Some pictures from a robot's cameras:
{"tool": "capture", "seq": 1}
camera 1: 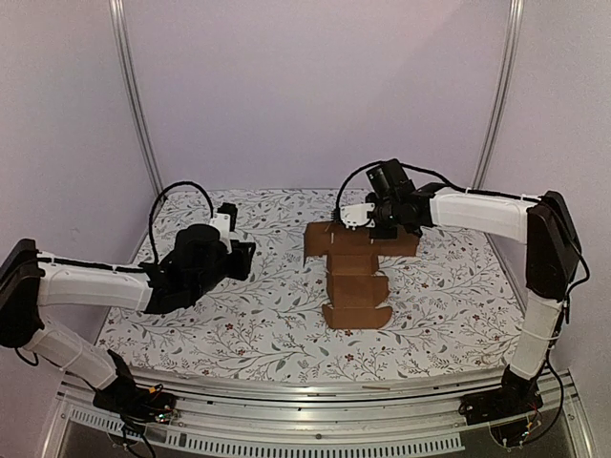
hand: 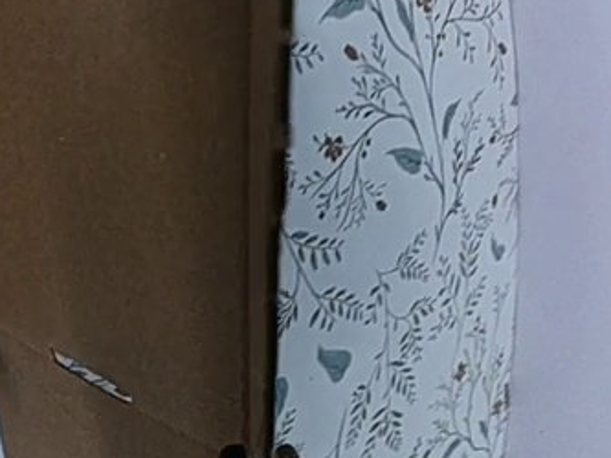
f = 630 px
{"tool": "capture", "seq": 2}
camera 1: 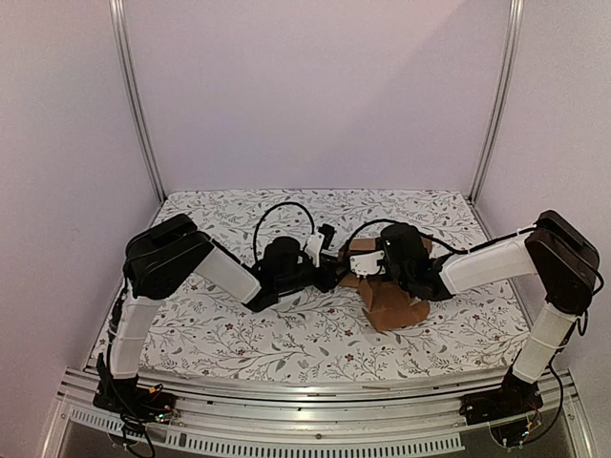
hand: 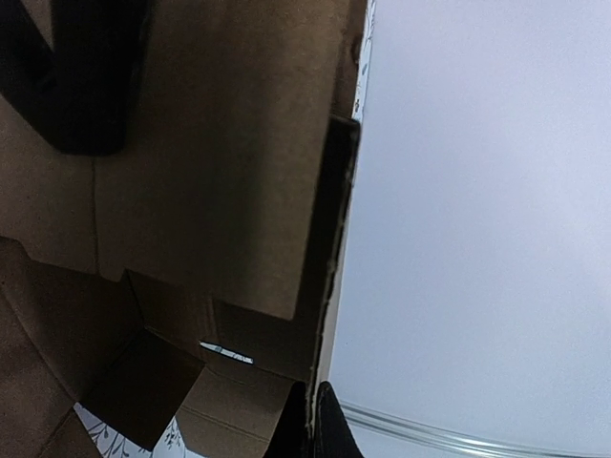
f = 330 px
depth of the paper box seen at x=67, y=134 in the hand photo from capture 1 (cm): 14.0
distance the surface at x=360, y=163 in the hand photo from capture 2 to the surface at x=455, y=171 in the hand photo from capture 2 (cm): 14.0
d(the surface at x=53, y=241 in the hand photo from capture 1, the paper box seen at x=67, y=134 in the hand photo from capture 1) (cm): 3.0
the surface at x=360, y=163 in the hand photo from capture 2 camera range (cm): 46.9
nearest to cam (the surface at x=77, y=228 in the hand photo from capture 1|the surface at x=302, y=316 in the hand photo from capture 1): surface at x=77, y=228 in the hand photo from capture 1
